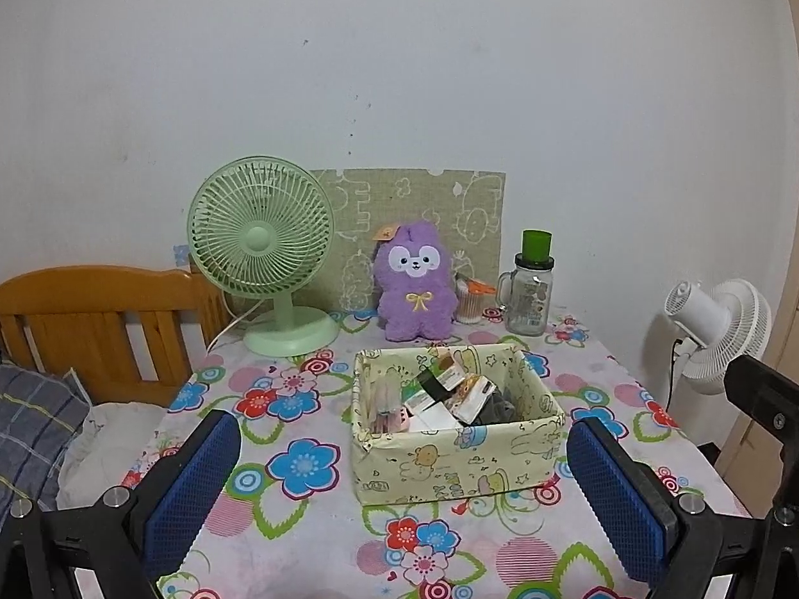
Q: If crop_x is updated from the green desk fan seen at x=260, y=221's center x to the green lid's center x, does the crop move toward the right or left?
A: right
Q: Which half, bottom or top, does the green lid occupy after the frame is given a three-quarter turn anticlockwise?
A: bottom
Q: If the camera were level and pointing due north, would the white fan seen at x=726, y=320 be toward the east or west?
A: east
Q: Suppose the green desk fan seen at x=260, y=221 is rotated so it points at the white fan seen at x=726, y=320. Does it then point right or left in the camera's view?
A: right
